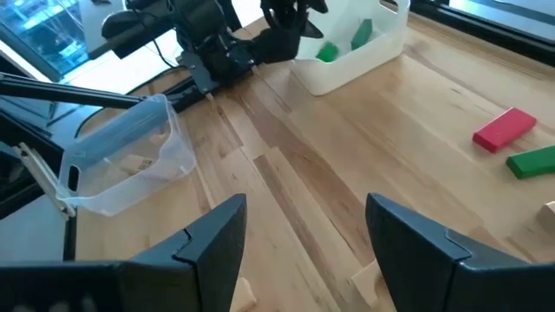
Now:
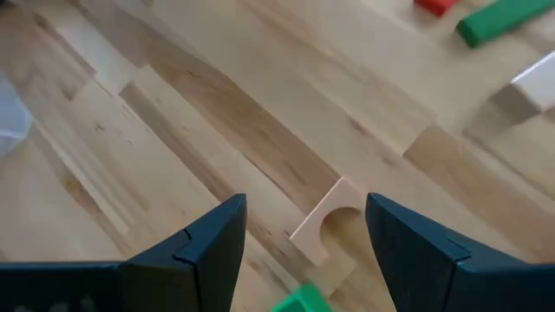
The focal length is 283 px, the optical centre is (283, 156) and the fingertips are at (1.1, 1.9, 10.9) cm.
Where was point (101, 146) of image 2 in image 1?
[232, 189]
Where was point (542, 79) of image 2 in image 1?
out of view
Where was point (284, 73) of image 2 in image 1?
[368, 169]
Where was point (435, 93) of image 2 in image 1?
[484, 204]
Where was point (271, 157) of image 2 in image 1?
[347, 223]
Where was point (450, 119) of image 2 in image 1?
[495, 226]
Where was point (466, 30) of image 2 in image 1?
[513, 165]
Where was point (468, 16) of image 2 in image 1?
[515, 156]
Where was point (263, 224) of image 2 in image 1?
[331, 271]
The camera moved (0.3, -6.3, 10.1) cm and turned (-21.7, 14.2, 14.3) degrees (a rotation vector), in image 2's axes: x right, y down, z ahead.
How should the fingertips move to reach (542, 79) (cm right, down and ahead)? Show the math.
Same point in image 1: out of view, so can't triangulate
Depth ≈ 19.4 cm
Right of the camera ≈ 18.0 cm
Down from the camera ≈ -5.4 cm
From the fingertips = (right, down, depth) − fingertips = (18.0, -5.4, 19.4) − (1.1, 1.9, 10.9) = (16.9, -7.3, 8.5) cm
Between the fingers? no
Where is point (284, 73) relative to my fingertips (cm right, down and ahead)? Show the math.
Same point in image 1: (368, 169)
Lens distortion: small
With the camera's turn undone = (368, 169) rotated by (21.7, -14.2, -14.3) degrees = (285, 47)
Disparity in y = 47 − 73 = -26 px
Pixels from centre = 47 − 156 = -109 px
Depth = (focal length × move down − pixels from centre × move ahead) / disparity = (283 × (-6.3) − (-109) × 10.1) / (-26) = (-1782.9 − (-1100.9)) / (-26) = -682 / (-26) = 26.2 cm
Right of the camera = (x − centre x) × depth / focal length = (284 − 283) × 26.2 / 283 = 0.1 cm
Down from the camera = (y − centre y) × depth / focal length = (73 − 156) × 26.2 / 283 = -7.7 cm
From the fingertips = (right, down, depth) − fingertips = (0.1, -7.7, 26.2) − (1.1, 1.9, 10.9) = (-1.0, -9.6, 15.3) cm
Between the fingers? no
